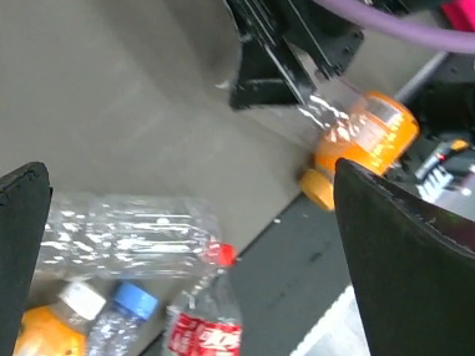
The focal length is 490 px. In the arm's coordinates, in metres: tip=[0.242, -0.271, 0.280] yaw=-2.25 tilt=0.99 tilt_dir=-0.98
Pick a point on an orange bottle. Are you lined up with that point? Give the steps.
Orange bottle: pixel (377, 128)
Where the gripper would land if it went straight down: (61, 150)
Gap right in the image ≈ 0.275 m
Gap up in the image ≈ 0.018 m
Image right, in the arm's axes = (cos(yaw), sin(yaw)) = (cos(-2.25), sin(-2.25)) = (-0.628, -0.778)
Image up, in the arm's axes = (-sin(yaw), cos(yaw)) = (0.778, -0.628)
Move = gap right × image right + gap up × image up = 0.275 × (-0.628, -0.778) + 0.018 × (0.778, -0.628) = (-0.159, -0.225) m
Goal = tip + move = (0.242, -0.271) + (-0.159, -0.225) = (0.083, -0.496) m
Distance to move = √((-0.159)² + (-0.225)²) = 0.276 m
Lined up (within 0.02 m)? 0.276 ≥ 0.02, so no
